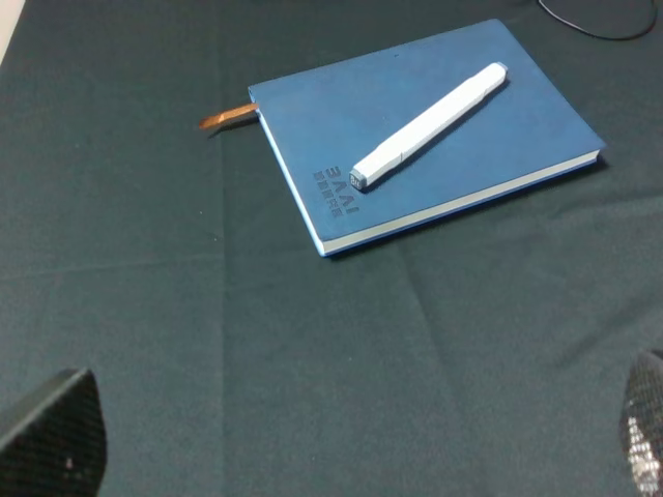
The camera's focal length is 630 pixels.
Which is farther away in this picture, the ribbon bookmark at pixel (x=226, y=116) or the spot at (x=566, y=431)?
A: the spot at (x=566, y=431)
B: the ribbon bookmark at pixel (x=226, y=116)
B
closest to cam between the spot at (x=444, y=23) and the spot at (x=552, y=425)?
A: the spot at (x=444, y=23)
B: the spot at (x=552, y=425)
B
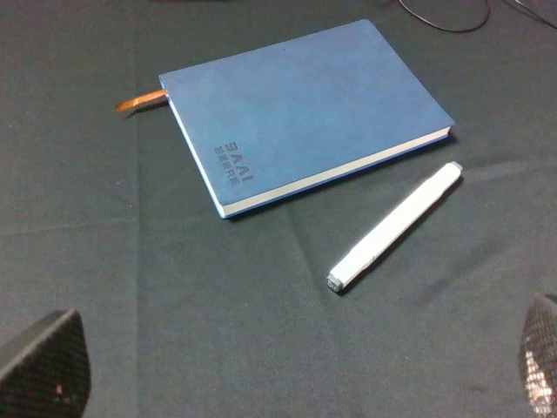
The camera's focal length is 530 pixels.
Which is farther away in this picture, the spot at (x=364, y=316) or the notebook at pixel (x=305, y=114)?
A: the spot at (x=364, y=316)
B: the notebook at pixel (x=305, y=114)
B
